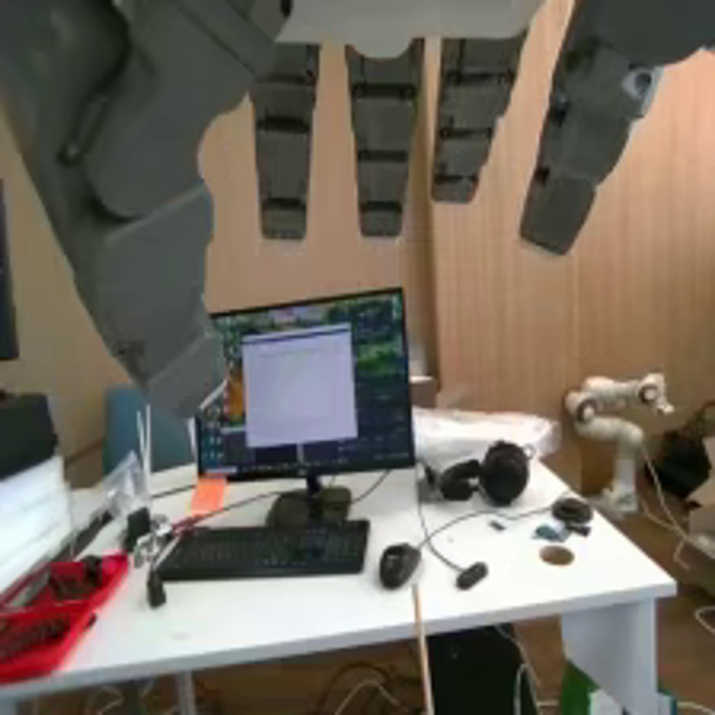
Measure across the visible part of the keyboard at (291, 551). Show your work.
Actual size ≈ 43.9 cm
Opposite edges: (166, 558), (364, 547)
Apparent size = √((364 − 166)² + (558 − 547)²) = 198 px
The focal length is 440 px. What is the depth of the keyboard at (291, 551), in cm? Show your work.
Depth = focal length × actual size / apparent size = 440 × 43.9 / 198 = 97.6 cm
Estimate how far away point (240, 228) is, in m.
2.58
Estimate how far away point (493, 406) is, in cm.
261.6
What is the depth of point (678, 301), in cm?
274.5
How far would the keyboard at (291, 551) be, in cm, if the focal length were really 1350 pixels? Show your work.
Depth = focal length × actual size / apparent size = 1350 × 43.9 / 198 = 299.3 cm
